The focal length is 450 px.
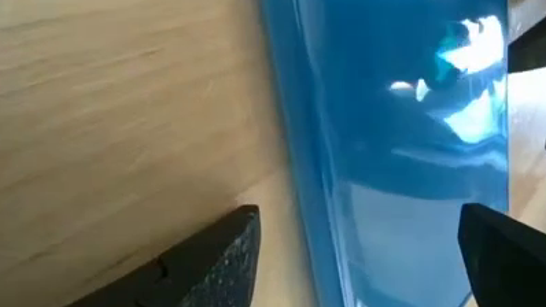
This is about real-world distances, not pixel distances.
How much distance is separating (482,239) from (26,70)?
0.289 ft

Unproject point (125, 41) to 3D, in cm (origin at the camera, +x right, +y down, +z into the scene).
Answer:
(-2.6, -2.0, 7.9)

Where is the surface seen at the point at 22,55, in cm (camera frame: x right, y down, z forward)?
(-3.7, -1.5, 6.9)

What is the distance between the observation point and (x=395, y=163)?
0.151m

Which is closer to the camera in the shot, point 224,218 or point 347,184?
point 224,218

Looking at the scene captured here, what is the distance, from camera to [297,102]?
11.4 cm

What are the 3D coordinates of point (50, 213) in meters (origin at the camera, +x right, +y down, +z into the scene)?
(-0.036, 0.010, 0.076)

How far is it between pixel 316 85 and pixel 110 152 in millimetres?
57

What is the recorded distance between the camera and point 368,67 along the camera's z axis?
5.24 inches

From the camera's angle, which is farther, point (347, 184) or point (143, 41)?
point (347, 184)

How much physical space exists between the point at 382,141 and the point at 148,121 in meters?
0.084

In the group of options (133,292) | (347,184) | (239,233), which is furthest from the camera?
(347,184)

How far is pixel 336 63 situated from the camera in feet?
0.403

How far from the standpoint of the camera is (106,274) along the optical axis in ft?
0.275

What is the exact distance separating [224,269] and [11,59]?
47 millimetres

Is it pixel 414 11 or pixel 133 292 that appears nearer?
pixel 133 292

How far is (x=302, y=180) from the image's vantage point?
0.119m

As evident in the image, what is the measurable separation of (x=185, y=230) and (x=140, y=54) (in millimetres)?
37

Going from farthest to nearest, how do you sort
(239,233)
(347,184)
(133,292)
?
1. (347,184)
2. (239,233)
3. (133,292)

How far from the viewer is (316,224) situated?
12.5 centimetres

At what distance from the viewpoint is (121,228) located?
3.31 inches

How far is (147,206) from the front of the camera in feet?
0.284
